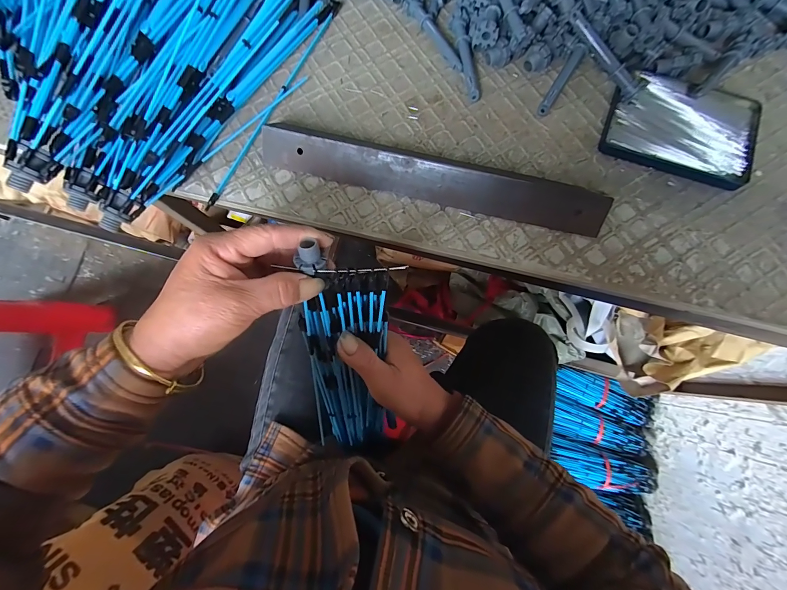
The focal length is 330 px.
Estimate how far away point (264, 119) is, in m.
0.33
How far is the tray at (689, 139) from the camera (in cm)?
31.8
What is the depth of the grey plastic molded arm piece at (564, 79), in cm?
32.6
